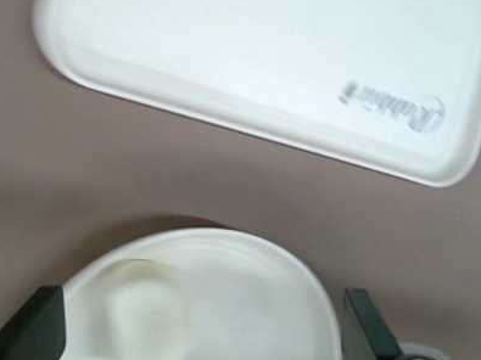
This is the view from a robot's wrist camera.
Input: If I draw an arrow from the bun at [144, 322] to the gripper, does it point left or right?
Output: Right.
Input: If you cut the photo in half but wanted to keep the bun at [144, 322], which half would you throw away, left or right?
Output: Right.
